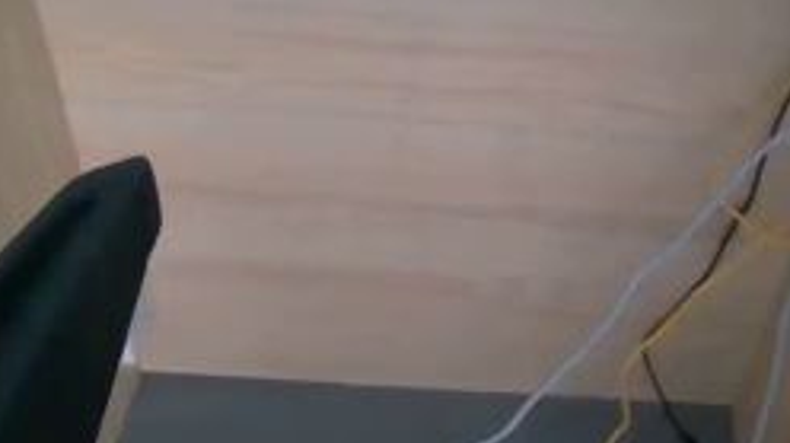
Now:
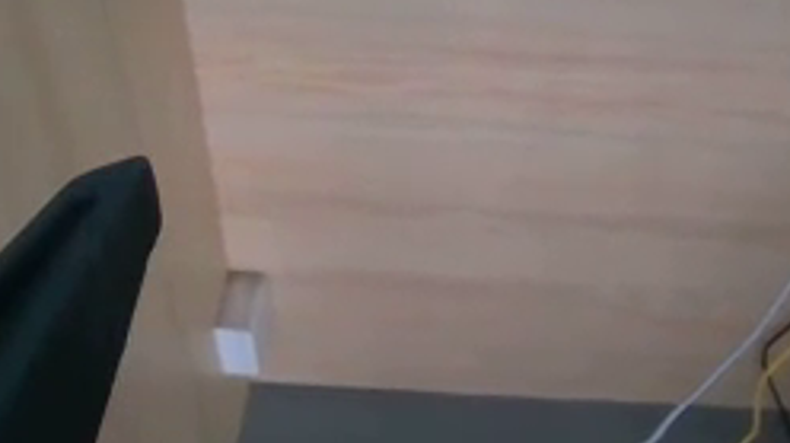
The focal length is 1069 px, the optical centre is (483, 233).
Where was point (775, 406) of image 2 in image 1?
[656, 398]
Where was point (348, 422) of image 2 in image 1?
[234, 411]
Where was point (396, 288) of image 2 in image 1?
[273, 277]
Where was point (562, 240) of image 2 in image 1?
[432, 230]
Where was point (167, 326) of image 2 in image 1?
hidden
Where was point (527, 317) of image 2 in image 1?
[406, 307]
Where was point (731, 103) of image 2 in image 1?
[584, 93]
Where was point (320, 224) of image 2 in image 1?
[190, 213]
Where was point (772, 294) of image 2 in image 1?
[647, 286]
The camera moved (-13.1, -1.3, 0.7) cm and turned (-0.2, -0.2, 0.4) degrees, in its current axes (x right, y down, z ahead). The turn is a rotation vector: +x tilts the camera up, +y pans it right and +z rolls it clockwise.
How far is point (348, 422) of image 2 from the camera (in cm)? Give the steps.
In image 1: (234, 411)
Lens distortion: small
Without the rotation = (234, 411) rotated by (0.2, 0.2, -0.4) degrees = (239, 409)
Parallax in x = 239 - 348 = -109 px
Pixels from centre = 239 - 483 = -244 px
Depth = (focal length * move right - pixels from centre * move ahead) / parallax = (1069 * (-13.1) - (-244) * 0.7) / (-109) = (-14003.9 - (-170.8)) / (-109) = -13833.1 / (-109) = 126.9 cm
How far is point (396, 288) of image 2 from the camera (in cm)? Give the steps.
In image 1: (273, 277)
Lens distortion: small
Without the rotation = (273, 277) rotated by (0.2, 0.2, -0.4) degrees = (277, 275)
Parallax in x = 277 - 396 = -119 px
Pixels from centre = 277 - 483 = -206 px
Depth = (focal length * move right - pixels from centre * move ahead) / parallax = (1069 * (-13.1) - (-206) * 0.7) / (-119) = (-14003.9 - (-144.2)) / (-119) = -13859.7 / (-119) = 116.5 cm
